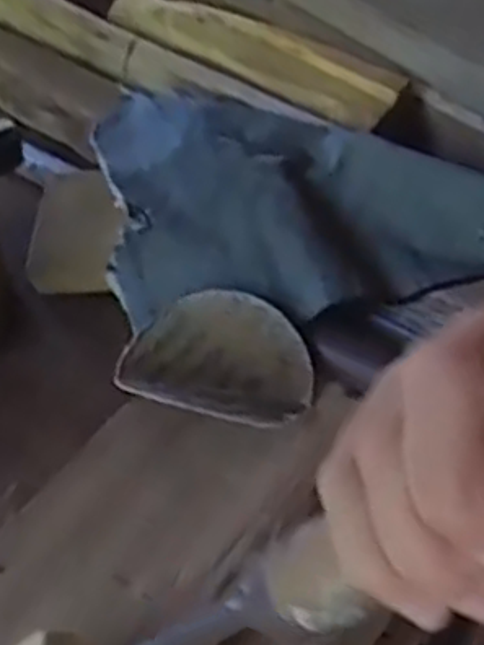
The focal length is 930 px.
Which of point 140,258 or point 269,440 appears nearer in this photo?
point 269,440

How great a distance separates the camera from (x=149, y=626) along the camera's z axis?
37.3 centimetres

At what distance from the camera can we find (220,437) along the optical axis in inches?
16.12

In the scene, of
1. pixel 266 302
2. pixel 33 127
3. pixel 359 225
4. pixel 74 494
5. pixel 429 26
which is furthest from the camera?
pixel 33 127

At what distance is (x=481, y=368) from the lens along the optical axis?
0.528ft

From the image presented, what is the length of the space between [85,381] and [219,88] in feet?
0.68

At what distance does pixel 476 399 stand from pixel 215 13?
1.680 feet

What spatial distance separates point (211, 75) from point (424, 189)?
16.1cm

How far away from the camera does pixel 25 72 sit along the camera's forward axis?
1.996 ft

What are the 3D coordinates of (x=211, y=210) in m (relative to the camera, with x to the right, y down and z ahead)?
(-0.016, -0.057, 0.493)

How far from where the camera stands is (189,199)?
0.50m

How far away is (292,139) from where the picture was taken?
53.0 cm

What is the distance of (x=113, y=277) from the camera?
488mm

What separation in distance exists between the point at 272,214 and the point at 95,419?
139 mm

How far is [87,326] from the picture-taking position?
1.647 ft

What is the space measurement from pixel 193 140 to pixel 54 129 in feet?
0.39

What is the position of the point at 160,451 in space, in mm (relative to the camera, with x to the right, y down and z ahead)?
(-36, 57, 407)

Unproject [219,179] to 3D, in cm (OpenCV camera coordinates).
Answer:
(-1.2, -7.5, 50.4)

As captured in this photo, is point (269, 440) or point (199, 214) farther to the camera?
point (199, 214)

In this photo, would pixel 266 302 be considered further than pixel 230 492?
Yes

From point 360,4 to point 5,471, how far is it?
0.34 metres

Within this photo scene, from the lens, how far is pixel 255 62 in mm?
587

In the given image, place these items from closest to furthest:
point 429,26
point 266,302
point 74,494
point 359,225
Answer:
point 74,494
point 266,302
point 359,225
point 429,26
